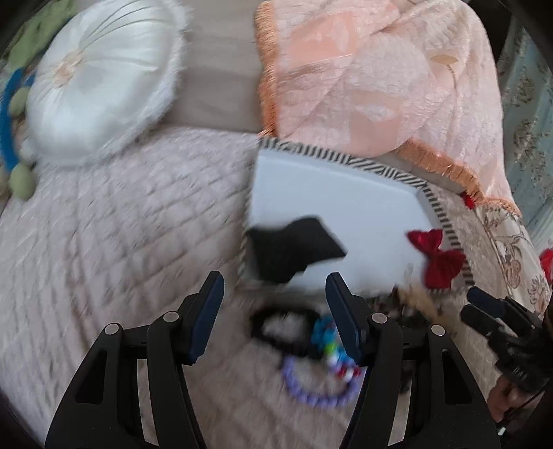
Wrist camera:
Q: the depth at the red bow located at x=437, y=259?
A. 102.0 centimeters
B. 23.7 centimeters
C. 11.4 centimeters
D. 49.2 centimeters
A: B. 23.7 centimeters
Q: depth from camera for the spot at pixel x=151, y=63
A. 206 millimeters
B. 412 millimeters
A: A. 206 millimeters
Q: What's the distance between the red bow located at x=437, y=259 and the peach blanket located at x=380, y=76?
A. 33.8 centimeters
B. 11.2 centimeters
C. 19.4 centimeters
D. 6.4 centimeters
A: A. 33.8 centimeters
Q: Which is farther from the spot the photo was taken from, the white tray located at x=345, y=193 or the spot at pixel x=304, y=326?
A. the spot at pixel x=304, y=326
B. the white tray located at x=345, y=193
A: B. the white tray located at x=345, y=193
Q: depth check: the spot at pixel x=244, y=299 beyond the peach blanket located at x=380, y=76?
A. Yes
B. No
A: B. No
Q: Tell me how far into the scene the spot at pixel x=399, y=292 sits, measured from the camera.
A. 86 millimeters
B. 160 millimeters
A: B. 160 millimeters
